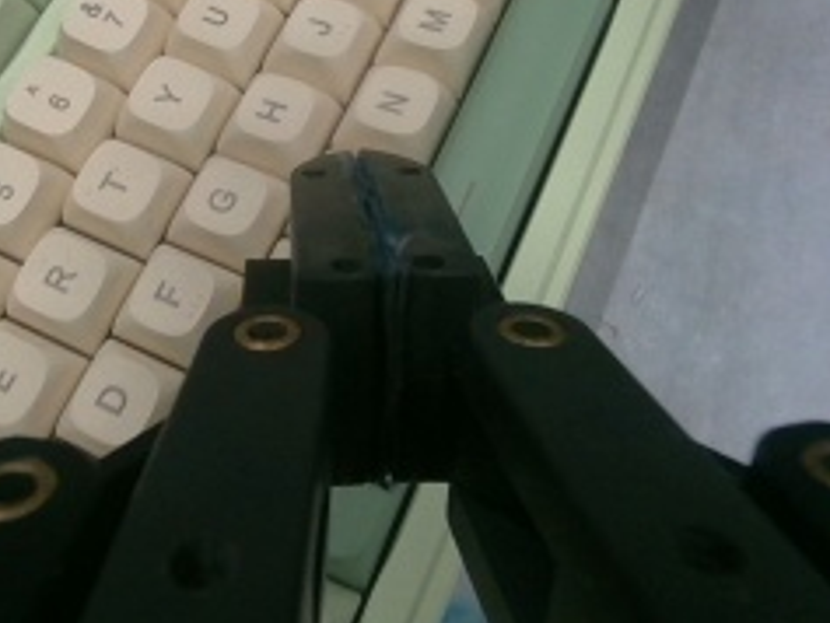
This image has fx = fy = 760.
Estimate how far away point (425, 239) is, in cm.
8.9
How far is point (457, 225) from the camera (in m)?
0.093
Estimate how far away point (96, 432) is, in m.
0.117
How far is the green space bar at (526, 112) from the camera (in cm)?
13.2
